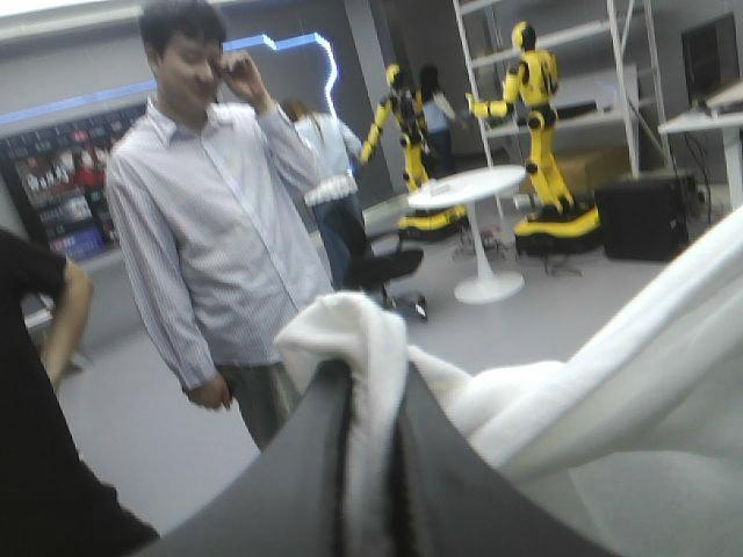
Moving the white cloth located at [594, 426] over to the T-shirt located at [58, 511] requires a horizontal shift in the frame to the left.
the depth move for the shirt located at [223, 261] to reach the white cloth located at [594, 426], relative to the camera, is closer
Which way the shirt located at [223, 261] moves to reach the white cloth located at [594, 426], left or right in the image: right.
